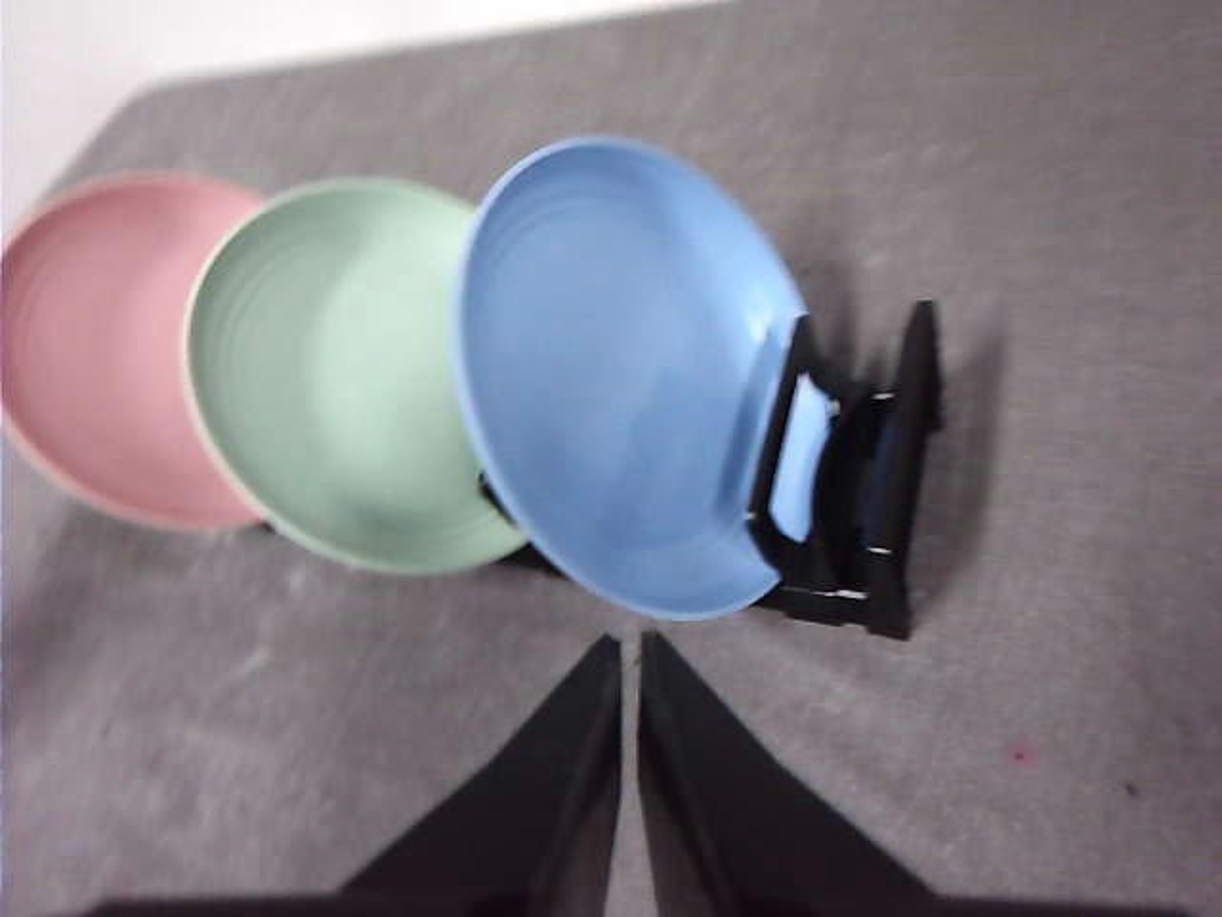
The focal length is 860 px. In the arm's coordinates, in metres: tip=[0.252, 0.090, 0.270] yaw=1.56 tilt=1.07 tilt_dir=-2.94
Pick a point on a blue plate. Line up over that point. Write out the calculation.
Blue plate: at (621, 373)
Where the gripper would land: below the picture
Gap right in the picture ≈ -0.057 m
Gap up in the picture ≈ 0.199 m
Picture right, in the arm's axes = (cos(yaw), sin(yaw)) = (cos(1.56), sin(1.56)) = (0.011, 1.000)
Picture up, in the arm's axes = (-sin(yaw), cos(yaw)) = (-1.000, 0.011)
Move = gap right * picture right + gap up * picture up = -0.057 * (0.011, 1.000) + 0.199 * (-1.000, 0.011) = (-0.200, -0.055) m
New position = tip + move = (0.252, 0.090) + (-0.200, -0.055) = (0.052, 0.035) m
Distance to move = sqrt((-0.200)^2 + (-0.055)^2) = 0.207 m
Lined up before moving (within 0.02 m)? 0.207 >= 0.02, so no
